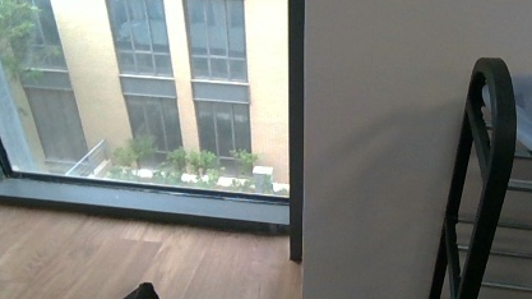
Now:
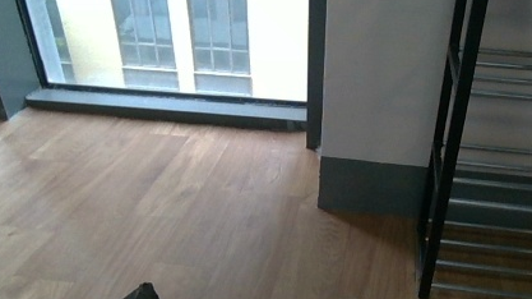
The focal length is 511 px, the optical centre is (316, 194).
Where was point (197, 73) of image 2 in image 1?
[193, 80]
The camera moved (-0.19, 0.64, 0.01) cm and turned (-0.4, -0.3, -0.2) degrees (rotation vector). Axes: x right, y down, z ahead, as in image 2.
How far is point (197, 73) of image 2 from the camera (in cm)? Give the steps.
In image 1: (193, 80)
Lens distortion: small
Without the rotation = (193, 80) rotated by (0.4, 0.3, 0.2) degrees = (196, 76)
Disparity in y = 76 - 73 = 3 px, too small to triangulate
Depth ≈ 132.8 cm
